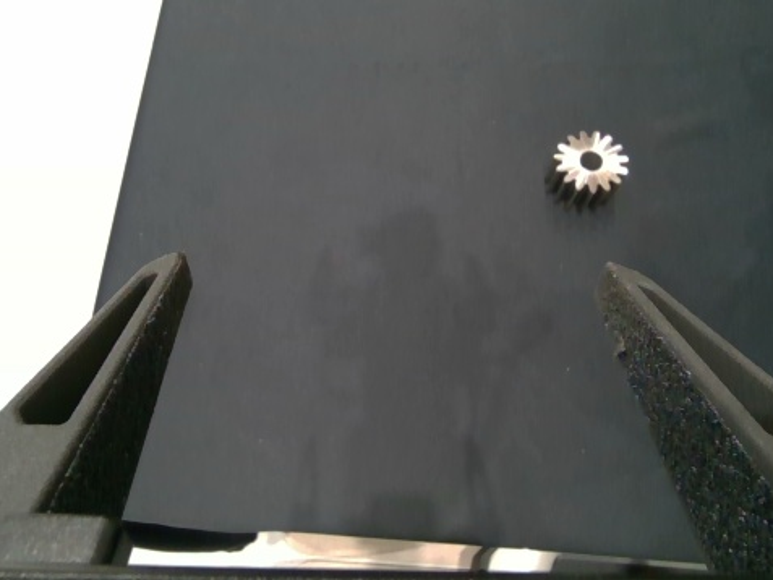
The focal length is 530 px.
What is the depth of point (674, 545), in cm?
32.2
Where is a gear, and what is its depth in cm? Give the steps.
Pixel: (582, 180)
Opposite edges: (576, 205), (601, 134)
Span in the image = √((601 − 576)² + (205 − 134)²) = 75 px
Real span ≈ 5.3 cm
Depth = focal length × real span ÷ span in the image = 530 × 5.3 ÷ 75 = 37.5 cm
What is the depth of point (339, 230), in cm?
41.2
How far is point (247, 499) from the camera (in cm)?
35.6
